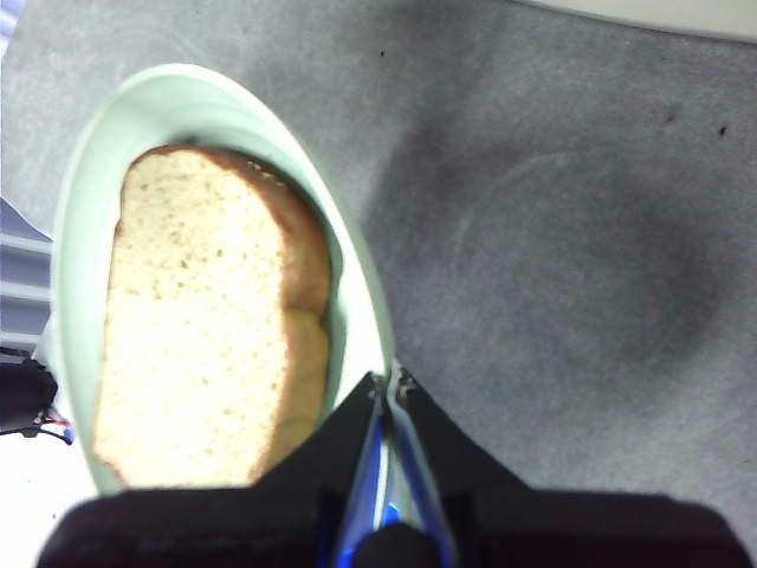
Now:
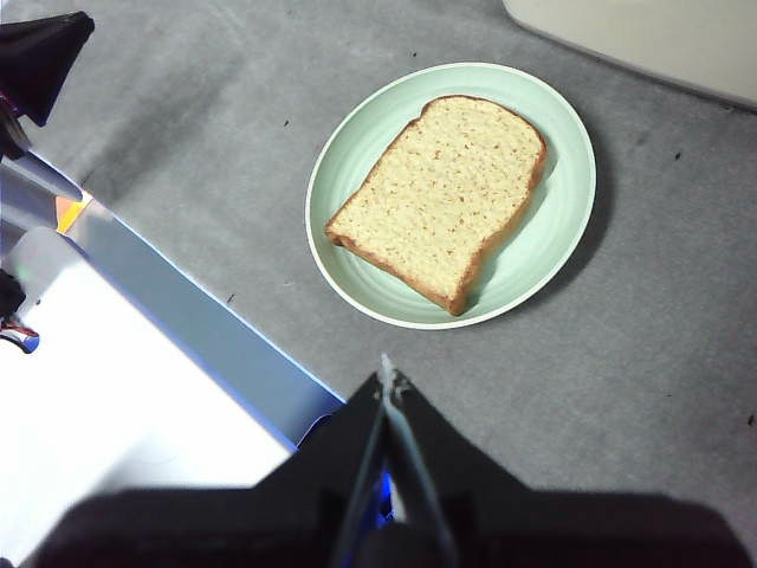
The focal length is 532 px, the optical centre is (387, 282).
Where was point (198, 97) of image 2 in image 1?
hidden
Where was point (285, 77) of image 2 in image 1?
hidden
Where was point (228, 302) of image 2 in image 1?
hidden
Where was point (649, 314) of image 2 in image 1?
[708, 353]
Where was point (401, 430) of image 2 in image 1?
on the gripper
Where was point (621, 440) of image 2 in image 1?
hidden
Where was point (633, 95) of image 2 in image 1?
[652, 55]
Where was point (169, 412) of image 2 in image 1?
hidden
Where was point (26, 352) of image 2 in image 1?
[68, 443]
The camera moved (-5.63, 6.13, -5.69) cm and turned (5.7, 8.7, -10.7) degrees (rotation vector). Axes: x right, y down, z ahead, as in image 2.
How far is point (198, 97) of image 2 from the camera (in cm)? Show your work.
Same point in image 1: hidden, so can't triangulate
Estimated depth ≈ 49.7 cm
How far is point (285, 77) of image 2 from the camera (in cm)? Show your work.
Same point in image 1: hidden, so can't triangulate
Estimated depth ≈ 47.2 cm
